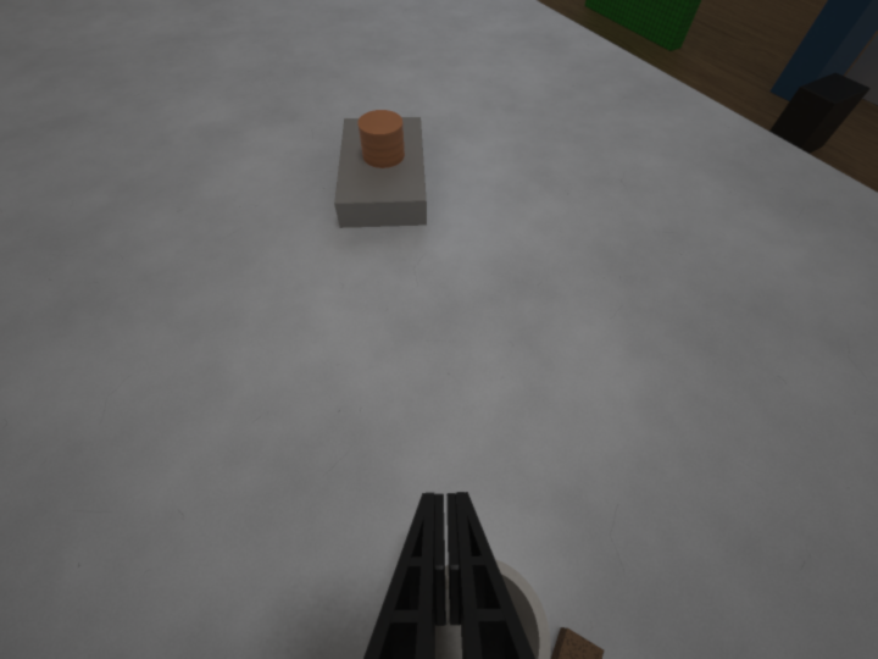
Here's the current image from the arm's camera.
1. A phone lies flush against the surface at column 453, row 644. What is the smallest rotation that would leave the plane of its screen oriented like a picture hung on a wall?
90 degrees.
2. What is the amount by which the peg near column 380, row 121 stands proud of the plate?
0.9 inches.
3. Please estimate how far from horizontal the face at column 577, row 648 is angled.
0 degrees.
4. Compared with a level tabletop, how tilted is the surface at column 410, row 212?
90 degrees.
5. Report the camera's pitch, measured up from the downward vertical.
34 degrees.
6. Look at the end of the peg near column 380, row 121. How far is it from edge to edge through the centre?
1.0 inches.
